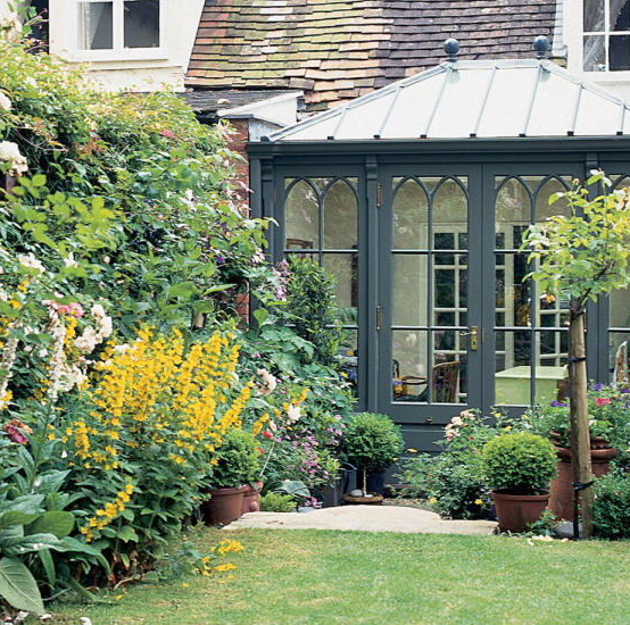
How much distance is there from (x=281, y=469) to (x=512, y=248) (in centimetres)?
303

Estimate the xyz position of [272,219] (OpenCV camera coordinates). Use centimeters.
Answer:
(-36, -78, 1093)

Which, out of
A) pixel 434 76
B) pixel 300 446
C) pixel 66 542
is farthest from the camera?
pixel 434 76

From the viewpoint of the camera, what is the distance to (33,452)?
6.18 metres

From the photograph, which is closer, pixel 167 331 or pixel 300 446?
pixel 167 331

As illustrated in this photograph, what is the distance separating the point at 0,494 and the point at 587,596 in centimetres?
272

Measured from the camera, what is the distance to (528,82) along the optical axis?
1194 cm

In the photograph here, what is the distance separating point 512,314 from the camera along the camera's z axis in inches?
444

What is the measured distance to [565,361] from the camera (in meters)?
11.1

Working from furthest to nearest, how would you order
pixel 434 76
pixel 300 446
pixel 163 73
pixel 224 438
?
pixel 163 73
pixel 434 76
pixel 300 446
pixel 224 438

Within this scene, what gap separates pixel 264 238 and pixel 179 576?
5.44 meters

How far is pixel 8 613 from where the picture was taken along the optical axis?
5.57 meters

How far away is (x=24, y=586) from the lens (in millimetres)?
5562

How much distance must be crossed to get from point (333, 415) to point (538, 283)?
3158mm

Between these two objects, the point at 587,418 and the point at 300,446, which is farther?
the point at 300,446

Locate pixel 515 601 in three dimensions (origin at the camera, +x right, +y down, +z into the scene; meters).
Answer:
(0.91, 1.32, 5.96)

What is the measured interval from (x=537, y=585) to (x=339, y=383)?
5.06 metres

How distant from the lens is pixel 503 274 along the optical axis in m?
11.3

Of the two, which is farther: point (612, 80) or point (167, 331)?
point (612, 80)

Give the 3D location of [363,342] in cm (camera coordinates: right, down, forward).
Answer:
(43, 26, 1145)

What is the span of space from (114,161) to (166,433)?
2.92 meters

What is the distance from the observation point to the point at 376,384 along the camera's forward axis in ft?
37.5

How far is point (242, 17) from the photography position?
15.3 m
